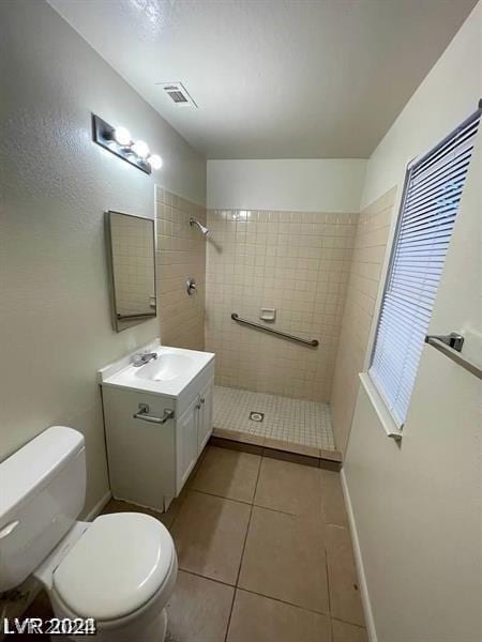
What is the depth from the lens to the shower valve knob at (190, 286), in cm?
235.0
